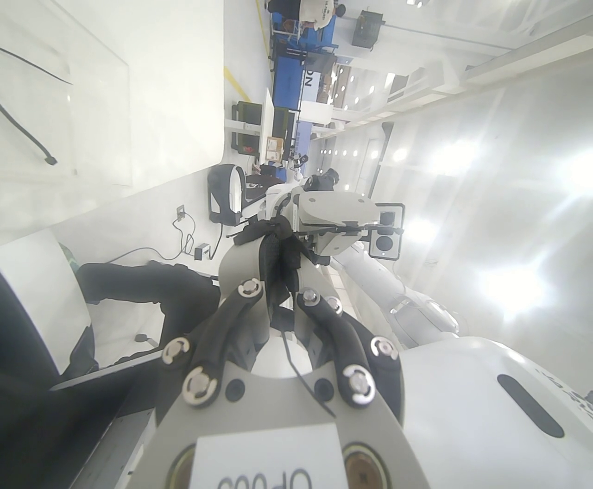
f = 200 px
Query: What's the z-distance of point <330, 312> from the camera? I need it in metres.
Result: 0.085m
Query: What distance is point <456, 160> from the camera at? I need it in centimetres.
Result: 446.4cm
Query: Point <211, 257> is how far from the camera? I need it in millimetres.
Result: 2528mm
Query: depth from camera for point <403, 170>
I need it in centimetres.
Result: 543.0cm
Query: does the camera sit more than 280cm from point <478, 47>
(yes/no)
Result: yes
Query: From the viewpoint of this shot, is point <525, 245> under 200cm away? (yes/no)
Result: no
